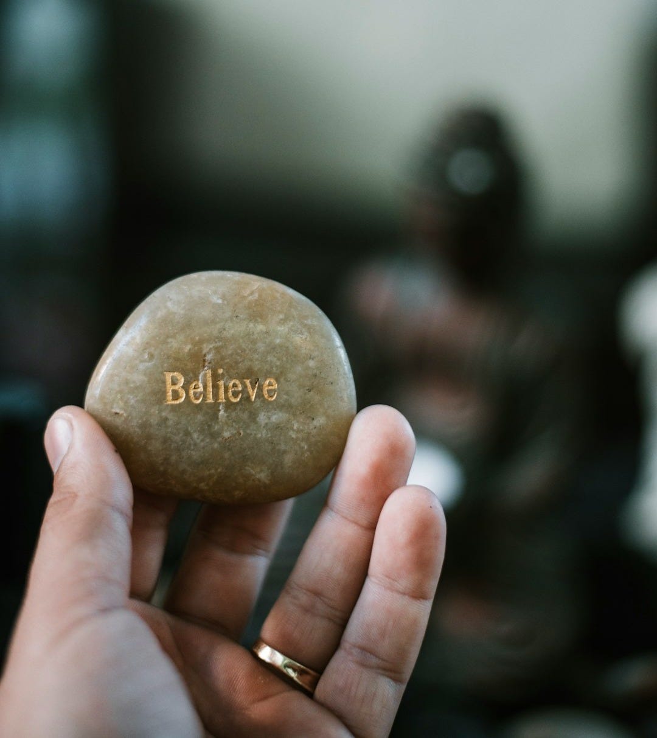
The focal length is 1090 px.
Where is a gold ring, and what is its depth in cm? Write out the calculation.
Pixel: (287, 666)
Edge pixels: (253, 644), (316, 685)
Size in pixels = sqrt((316 - 253)^2 + (685 - 644)^2) = 75 px
True size ≈ 2.1 cm
Distance from the camera = focal length * true size / size in pixels = 1090 * 2.1 / 75 = 30.5 cm
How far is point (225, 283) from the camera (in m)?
0.316
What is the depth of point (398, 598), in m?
0.297
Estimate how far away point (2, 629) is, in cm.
36.8
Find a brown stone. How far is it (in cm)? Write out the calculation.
Pixel: (224, 391)
Edge pixels: (92, 380), (355, 400)
Size in pixels = sqrt((355 - 92)^2 + (400 - 380)^2) = 264 px
True size ≈ 7.5 cm
Distance from the camera = focal length * true size / size in pixels = 1090 * 7.5 / 264 = 31.0 cm
